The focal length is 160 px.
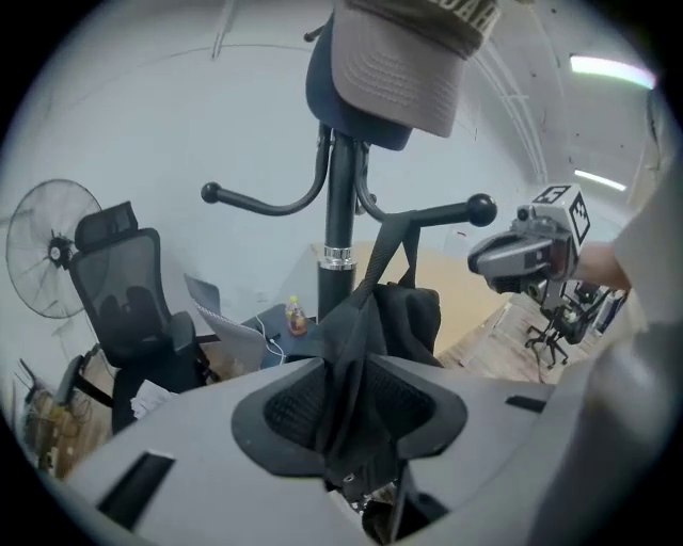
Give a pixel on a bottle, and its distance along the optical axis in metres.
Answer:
[295, 318], 0.714 metres

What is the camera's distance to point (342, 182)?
0.479ft

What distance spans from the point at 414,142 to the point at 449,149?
537 millimetres

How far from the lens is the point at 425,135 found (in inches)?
42.92

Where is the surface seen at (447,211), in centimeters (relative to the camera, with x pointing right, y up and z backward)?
(7.1, 4.2, -9.4)

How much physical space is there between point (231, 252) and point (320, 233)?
61.8 cm

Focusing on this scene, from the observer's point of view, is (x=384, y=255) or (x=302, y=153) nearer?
(x=384, y=255)

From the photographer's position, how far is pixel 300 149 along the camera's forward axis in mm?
838

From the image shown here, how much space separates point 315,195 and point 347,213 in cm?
3.8

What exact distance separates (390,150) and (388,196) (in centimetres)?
37.2

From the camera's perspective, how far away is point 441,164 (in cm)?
127.7

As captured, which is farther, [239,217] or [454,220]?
[239,217]

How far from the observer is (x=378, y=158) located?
1.05 m

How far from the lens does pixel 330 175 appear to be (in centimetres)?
14.9

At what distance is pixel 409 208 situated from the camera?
4.423ft

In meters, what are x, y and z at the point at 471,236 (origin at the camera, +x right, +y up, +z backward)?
(1.449, 0.428, -1.509)

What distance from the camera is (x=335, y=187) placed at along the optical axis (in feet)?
0.49

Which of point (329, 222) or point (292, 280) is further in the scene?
point (292, 280)
